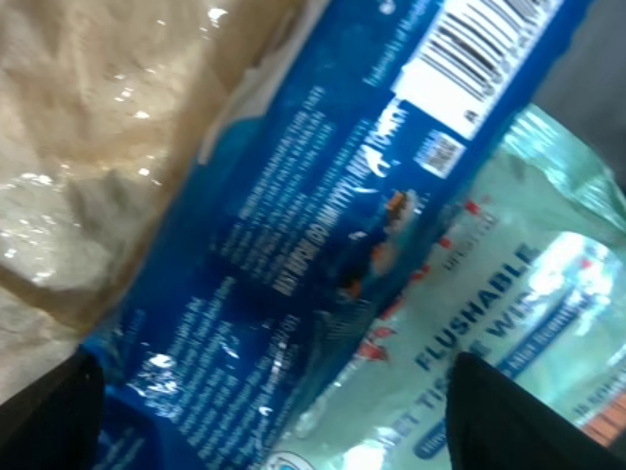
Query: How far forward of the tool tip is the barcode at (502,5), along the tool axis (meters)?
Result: 0.010 m
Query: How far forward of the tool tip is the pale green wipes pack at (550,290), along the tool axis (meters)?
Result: 0.005 m
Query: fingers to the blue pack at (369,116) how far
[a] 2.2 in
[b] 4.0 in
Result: [a]
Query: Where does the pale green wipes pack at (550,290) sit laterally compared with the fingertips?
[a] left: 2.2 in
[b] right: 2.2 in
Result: [b]
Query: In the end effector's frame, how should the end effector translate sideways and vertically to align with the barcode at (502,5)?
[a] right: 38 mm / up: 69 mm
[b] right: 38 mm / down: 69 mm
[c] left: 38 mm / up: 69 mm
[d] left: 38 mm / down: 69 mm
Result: [a]
